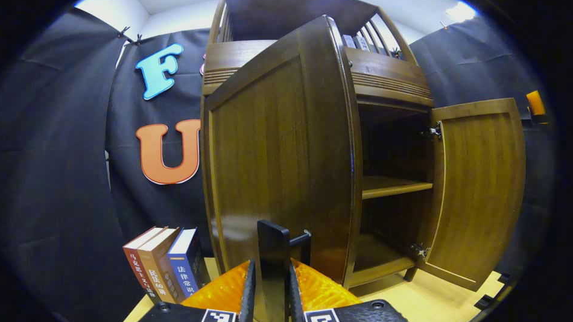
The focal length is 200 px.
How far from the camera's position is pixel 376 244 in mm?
585

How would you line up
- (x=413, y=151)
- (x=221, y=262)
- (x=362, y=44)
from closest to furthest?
(x=221, y=262) < (x=413, y=151) < (x=362, y=44)

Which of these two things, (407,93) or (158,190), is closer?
(407,93)

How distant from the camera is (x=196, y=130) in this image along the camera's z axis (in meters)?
0.73

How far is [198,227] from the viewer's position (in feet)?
2.37

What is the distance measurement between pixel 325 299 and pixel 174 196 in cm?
80.2

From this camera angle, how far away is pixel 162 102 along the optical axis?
2.283ft

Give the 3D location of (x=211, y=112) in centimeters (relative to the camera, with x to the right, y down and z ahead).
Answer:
(-12.8, -9.8, 30.7)

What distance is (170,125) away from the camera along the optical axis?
70.8 cm

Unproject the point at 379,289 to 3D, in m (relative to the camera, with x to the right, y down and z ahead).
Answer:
(0.295, 0.432, 0.414)

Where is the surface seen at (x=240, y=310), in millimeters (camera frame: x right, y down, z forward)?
(-21, 81, 64)

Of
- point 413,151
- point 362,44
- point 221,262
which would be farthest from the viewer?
point 362,44

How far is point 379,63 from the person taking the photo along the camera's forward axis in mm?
361

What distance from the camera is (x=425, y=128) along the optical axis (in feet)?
1.35

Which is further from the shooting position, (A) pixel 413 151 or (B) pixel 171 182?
(B) pixel 171 182

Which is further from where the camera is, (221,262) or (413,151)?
(413,151)

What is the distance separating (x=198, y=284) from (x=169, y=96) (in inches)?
32.57

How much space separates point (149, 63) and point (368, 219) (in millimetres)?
1309

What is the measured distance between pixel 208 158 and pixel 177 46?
87.5 centimetres

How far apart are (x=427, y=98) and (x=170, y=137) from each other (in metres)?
0.92

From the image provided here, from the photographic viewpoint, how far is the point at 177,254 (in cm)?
28.1

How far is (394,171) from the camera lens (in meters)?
0.58

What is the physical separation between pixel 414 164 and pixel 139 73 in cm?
120.9
